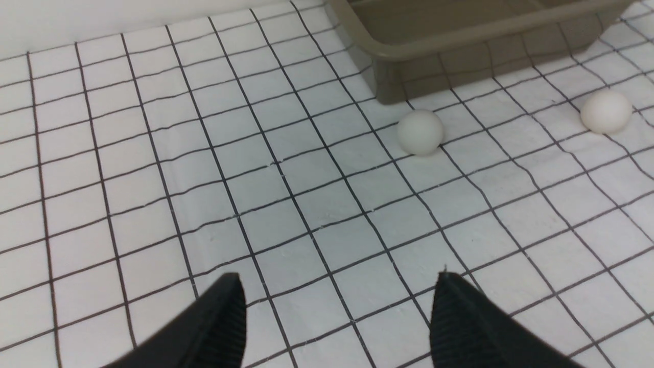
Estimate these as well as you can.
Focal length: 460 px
[request] Seen from the camera, which is farther off, pixel (40, 36) or pixel (627, 194)?
[reply] pixel (40, 36)
[request] From where this photo was taken, how far away is pixel (64, 59)? Give it in millimeters.
[reply] 475 millimeters
[request] Can you tell how far pixel (564, 98) is from the camera? Give it in millimeters.
[reply] 456 millimeters
[request] Estimate the distance between the camera and pixel (295, 348). Give it in millimeters.
[reply] 313 millimeters
[request] From where this photo was taken, how far away is pixel (286, 350)? Give it in millimeters.
[reply] 313 millimeters
[request] I need the actual distance from pixel (64, 59) to pixel (286, 350), not the on-screen one. Give it in millimeters.
[reply] 379 millimeters
[request] Tell me the distance between the camera and pixel (82, 170). Give it in millimeters.
[reply] 396 millimeters
[request] Pixel (627, 194) is how far from pixel (40, 36)? Give it in millimeters.
[reply] 573 millimeters
